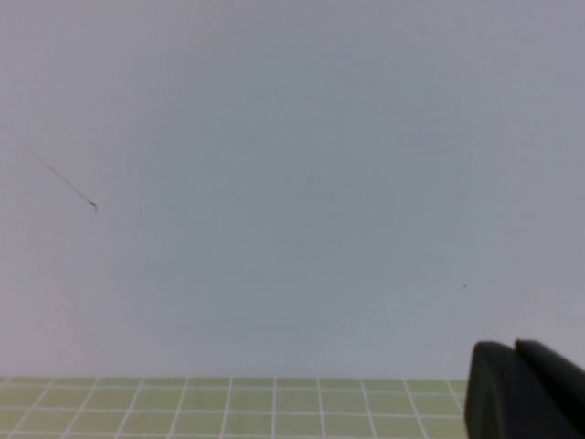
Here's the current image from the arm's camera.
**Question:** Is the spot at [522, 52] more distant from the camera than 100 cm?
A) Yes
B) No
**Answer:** B

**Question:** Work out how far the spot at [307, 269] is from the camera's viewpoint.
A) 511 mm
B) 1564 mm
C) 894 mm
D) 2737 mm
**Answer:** A

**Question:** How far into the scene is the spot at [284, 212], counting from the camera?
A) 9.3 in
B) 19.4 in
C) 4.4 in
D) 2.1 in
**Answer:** B

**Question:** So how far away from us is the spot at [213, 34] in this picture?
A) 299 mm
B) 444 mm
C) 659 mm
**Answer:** B

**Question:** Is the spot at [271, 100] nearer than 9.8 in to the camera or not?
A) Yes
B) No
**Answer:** B

